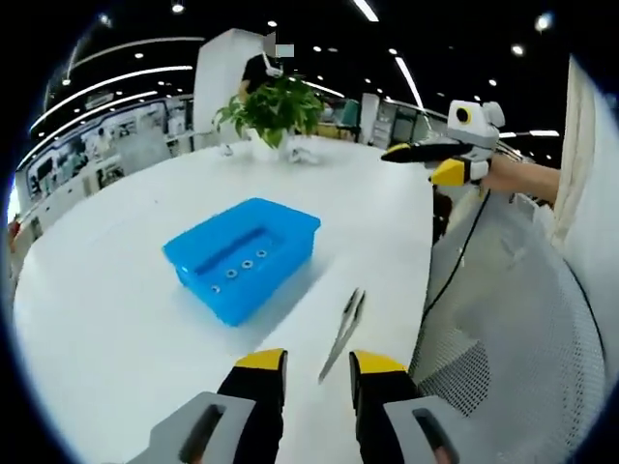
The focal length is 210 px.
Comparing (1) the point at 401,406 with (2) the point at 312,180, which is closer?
(1) the point at 401,406

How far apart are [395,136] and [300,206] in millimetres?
5754

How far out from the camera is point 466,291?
235mm

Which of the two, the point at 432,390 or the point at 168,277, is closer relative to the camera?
the point at 432,390

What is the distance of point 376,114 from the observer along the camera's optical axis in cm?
455.1

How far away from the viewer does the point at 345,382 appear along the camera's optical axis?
0.15m

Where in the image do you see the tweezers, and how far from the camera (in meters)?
(343, 324), 0.204 meters

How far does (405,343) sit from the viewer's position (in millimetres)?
187

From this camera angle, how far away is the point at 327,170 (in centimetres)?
65.2

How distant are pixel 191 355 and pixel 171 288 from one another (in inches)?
3.90

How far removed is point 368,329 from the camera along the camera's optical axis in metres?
0.20

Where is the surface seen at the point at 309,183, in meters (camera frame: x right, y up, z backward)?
(-0.029, 0.184, -0.530)

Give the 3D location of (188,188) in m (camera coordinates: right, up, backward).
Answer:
(-0.352, 0.165, -0.441)

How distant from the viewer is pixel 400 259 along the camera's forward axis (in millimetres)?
305

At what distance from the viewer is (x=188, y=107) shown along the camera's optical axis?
2696 mm

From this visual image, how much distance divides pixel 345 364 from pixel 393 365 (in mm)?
100

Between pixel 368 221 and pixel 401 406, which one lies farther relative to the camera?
pixel 368 221

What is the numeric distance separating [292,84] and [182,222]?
57.7 cm
